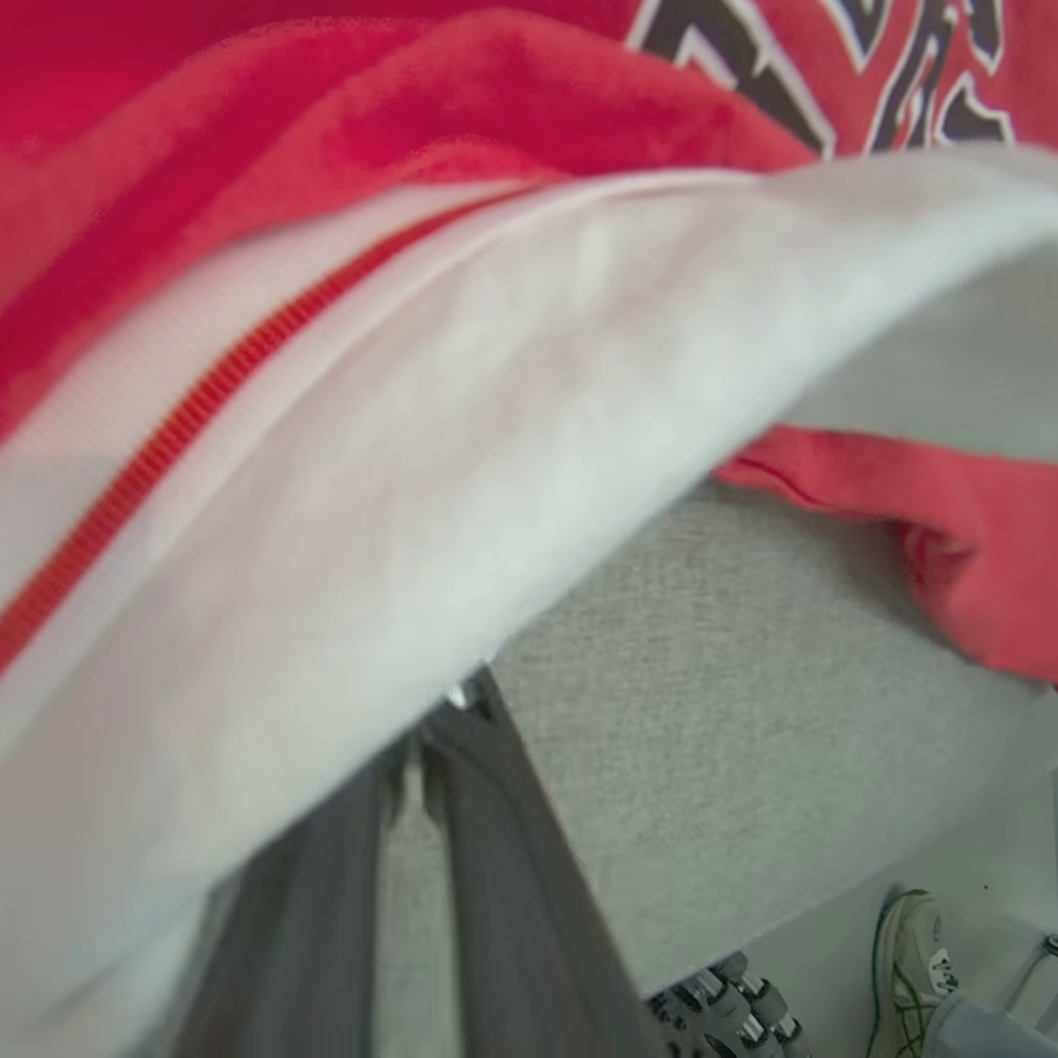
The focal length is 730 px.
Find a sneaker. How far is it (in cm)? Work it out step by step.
Position in the image: (914, 979)
Endpoints: (873, 973), (955, 977)
Size in pixels = sqrt((955 - 873)**2 + (977 - 973)**2) = 82 px
Actual size ~ 9.3 cm
Depth = focal length * actual size / size in pixels = 730 * 9.3 / 82 = 82.8 cm
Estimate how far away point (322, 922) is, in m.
0.061
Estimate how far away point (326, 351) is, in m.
0.080
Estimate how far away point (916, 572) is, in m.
0.168
